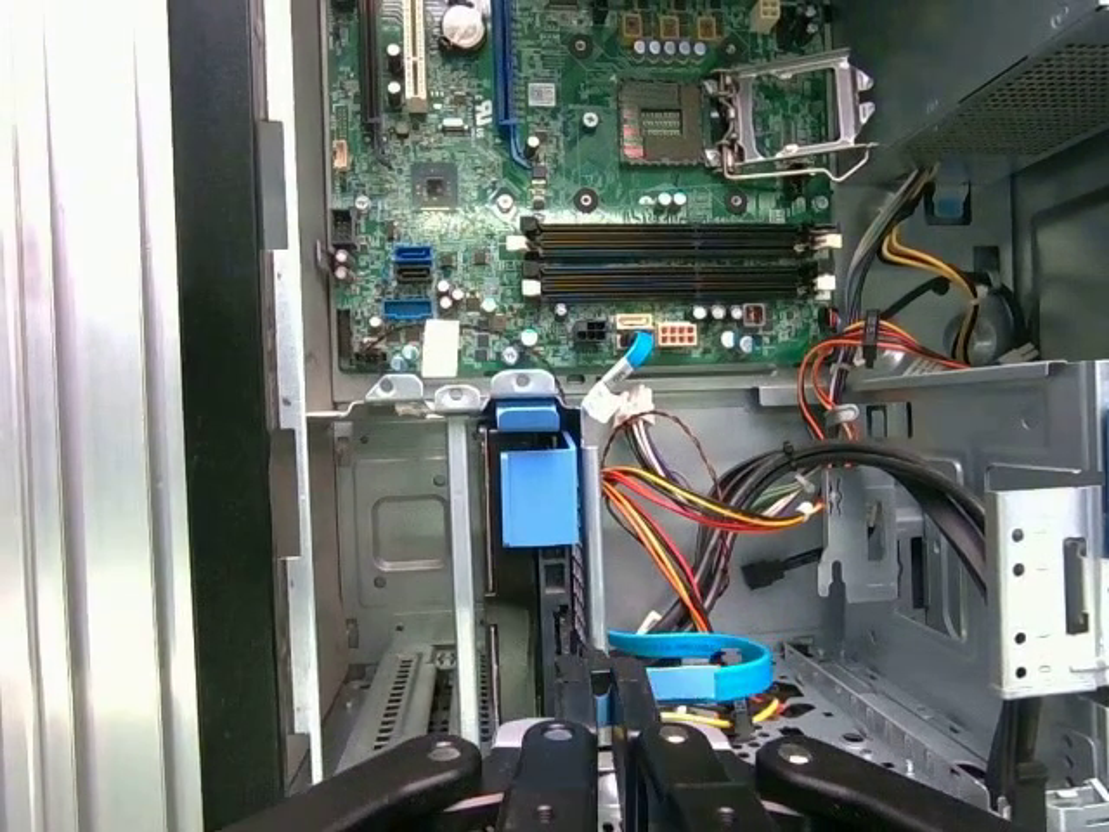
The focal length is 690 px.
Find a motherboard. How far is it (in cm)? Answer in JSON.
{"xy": [538, 195], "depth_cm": 32.8}
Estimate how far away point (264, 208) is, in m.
0.167
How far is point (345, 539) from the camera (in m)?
0.333
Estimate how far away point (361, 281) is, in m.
0.318
